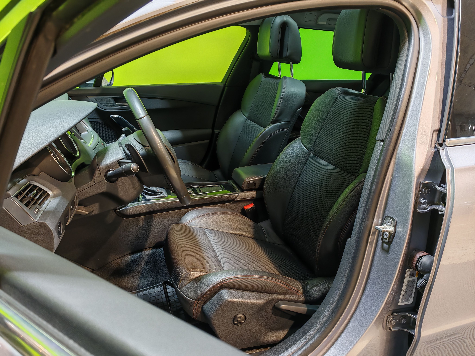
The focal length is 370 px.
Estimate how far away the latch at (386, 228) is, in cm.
90.5
